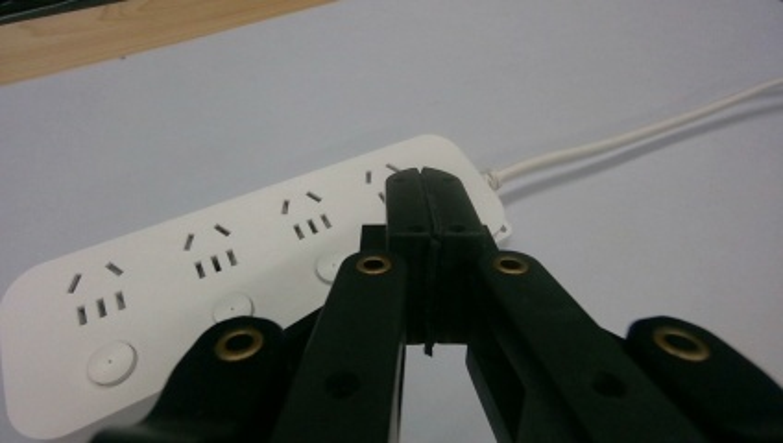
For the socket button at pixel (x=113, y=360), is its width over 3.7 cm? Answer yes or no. no
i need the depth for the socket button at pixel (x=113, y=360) 137 mm
